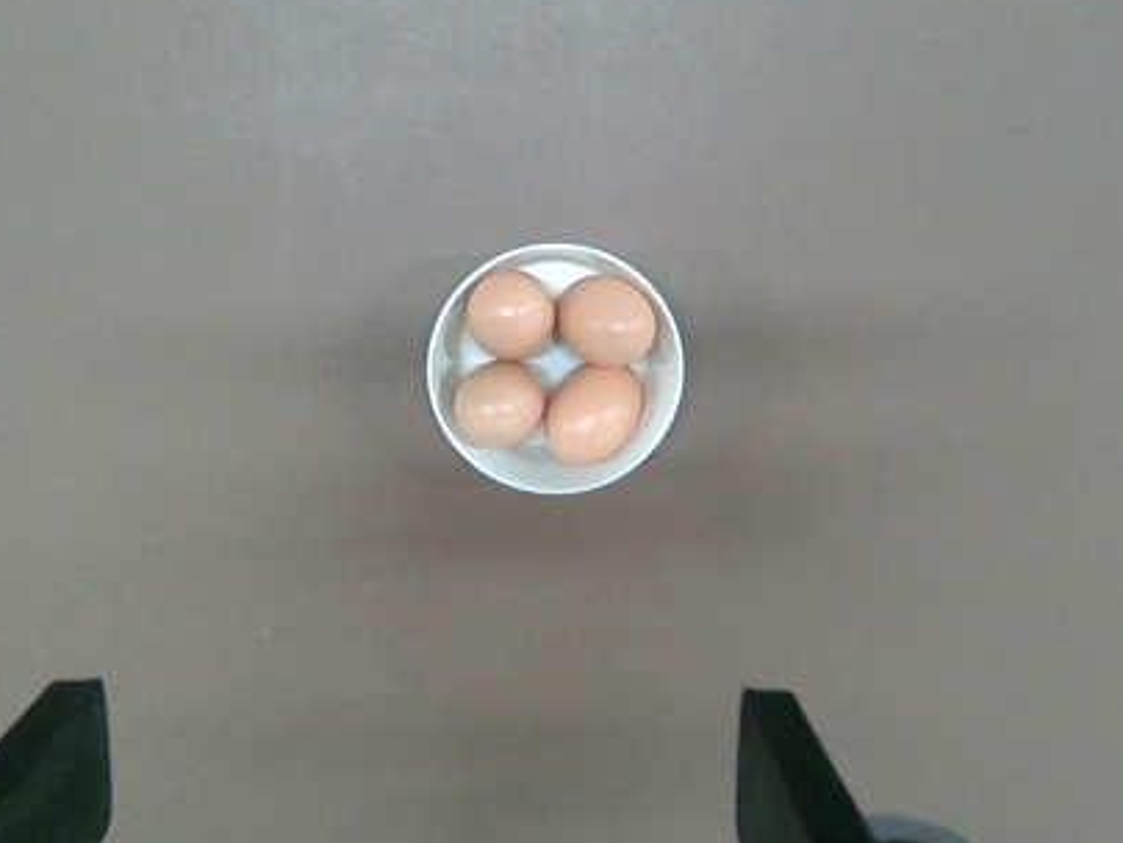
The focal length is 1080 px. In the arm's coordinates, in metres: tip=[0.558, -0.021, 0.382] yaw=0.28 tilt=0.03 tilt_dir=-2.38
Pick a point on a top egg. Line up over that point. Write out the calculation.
Top egg: at (511, 303)
Going straight down, the gripper lands at: (491, 355)
Error right in the image ≈ 0.010 m
Error up in the image ≈ 0.024 m
Image right, in the arm's axes = (cos(yaw), sin(yaw)) = (cos(0.28), sin(0.28)) = (0.961, 0.276)
Image up, in the arm's axes = (-sin(yaw), cos(yaw)) = (-0.276, 0.961)
Move = error right · image right + error up · image up = 0.010 · (0.961, 0.276) + 0.024 · (-0.276, 0.961) = (0.003, 0.026) m
Target = tip + move = (0.558, -0.021) + (0.003, 0.026) = (0.561, 0.005) m
Length of the move = √(0.003² + 0.026²) = 0.026 m
Lined up already (within 0.02 m)? 0.026 ≥ 0.02, so no
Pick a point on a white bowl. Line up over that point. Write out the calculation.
White bowl: at (525, 467)
Going straight down, the gripper lands at: (491, 355)
Error right in the image ≈ 0.015 m
Error up in the image ≈ -0.056 m
Image right, in the arm's axes = (cos(yaw), sin(yaw)) = (cos(0.28), sin(0.28)) = (0.961, 0.276)
Image up, in the arm's axes = (-sin(yaw), cos(yaw)) = (-0.276, 0.961)
Move = error right · image right + error up · image up = 0.015 · (0.961, 0.276) + (-0.056) · (-0.276, 0.961) = (0.030, -0.050) m
Target = tip + move = (0.558, -0.021) + (0.030, -0.050) = (0.588, -0.071) m
Length of the move = √(0.030² + (-0.050)²) = 0.058 m
Lined up already (within 0.02 m)? 0.058 ≥ 0.02, so no
